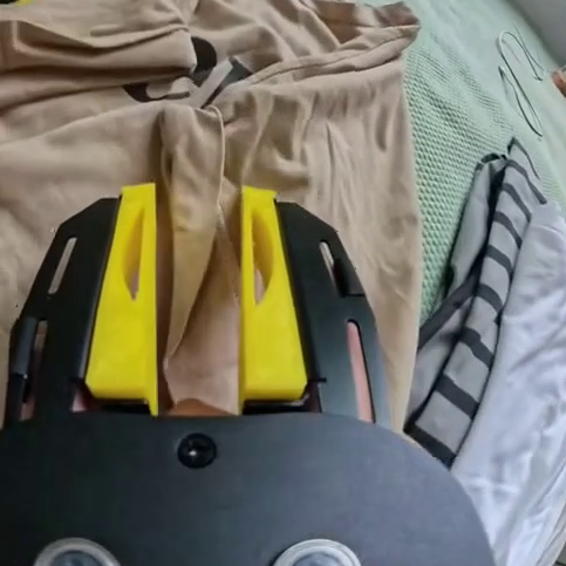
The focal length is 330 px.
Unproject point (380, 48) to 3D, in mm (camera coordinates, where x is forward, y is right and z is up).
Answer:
(187, 76, 154)

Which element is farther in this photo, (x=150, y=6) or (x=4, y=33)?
(x=150, y=6)

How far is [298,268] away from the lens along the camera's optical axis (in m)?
0.09

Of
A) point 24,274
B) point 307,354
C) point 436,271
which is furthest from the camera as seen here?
point 436,271

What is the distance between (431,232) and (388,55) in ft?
0.41

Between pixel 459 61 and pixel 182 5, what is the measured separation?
324 mm

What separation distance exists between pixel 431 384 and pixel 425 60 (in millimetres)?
272

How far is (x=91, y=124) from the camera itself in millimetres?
119

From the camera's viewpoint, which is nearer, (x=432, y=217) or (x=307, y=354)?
(x=307, y=354)

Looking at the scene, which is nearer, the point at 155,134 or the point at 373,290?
the point at 155,134

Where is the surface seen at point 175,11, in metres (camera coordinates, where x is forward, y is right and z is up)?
(0.129, -0.053, 0.145)

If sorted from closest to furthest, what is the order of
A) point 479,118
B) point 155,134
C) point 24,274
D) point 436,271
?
1. point 24,274
2. point 155,134
3. point 436,271
4. point 479,118

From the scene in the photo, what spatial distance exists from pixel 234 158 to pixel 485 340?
0.18m

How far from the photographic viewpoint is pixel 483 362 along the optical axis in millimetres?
181

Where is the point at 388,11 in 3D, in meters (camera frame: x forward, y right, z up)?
(0.197, 0.097, 0.202)

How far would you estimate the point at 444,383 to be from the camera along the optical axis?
171 millimetres

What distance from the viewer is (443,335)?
18.4 cm

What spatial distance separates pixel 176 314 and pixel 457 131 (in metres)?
0.27

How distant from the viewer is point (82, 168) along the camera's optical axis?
0.386 feet

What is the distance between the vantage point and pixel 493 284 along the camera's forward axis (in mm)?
195

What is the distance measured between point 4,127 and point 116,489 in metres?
0.15

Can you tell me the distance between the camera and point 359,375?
7.5 centimetres

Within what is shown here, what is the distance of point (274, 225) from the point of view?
0.10 meters
